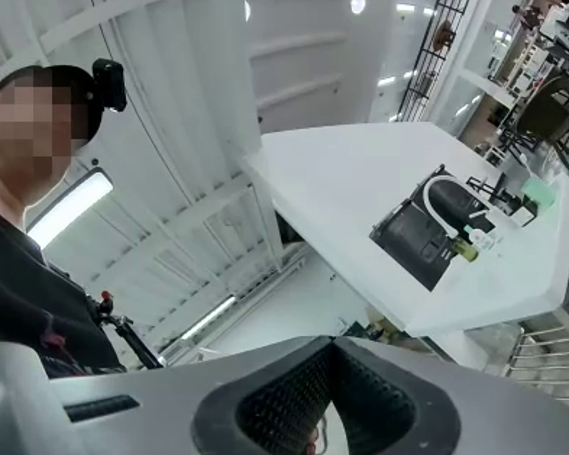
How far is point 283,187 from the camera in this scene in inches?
73.67

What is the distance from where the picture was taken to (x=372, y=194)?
2390 mm

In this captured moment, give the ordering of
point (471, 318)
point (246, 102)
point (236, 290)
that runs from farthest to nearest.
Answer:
point (236, 290), point (246, 102), point (471, 318)

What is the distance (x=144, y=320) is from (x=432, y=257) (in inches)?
157.88

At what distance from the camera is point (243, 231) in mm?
3461

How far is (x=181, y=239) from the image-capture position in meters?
2.652

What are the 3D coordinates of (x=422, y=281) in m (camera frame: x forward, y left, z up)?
(1.524, -1.108, -0.453)

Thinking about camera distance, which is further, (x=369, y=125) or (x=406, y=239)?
(x=369, y=125)

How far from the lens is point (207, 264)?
3411mm

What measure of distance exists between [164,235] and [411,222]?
2.490 m

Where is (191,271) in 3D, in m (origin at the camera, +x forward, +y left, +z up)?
(3.250, 1.402, -0.650)

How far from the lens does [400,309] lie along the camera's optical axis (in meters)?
1.346

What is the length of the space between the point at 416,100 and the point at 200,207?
252.62 inches

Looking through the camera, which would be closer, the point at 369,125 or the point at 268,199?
the point at 268,199

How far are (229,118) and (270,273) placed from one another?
3.575m

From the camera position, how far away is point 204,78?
152.8 cm

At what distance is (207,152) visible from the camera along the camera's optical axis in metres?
2.113

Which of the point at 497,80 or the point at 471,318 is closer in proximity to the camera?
the point at 471,318

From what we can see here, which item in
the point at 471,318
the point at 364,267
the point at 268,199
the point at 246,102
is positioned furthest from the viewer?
the point at 268,199

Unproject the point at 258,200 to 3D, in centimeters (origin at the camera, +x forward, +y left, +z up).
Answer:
(269.4, 32.0, 32.5)

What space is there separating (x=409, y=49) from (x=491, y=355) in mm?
6637

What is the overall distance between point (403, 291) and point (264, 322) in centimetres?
365.1

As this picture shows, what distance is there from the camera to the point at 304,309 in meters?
4.369
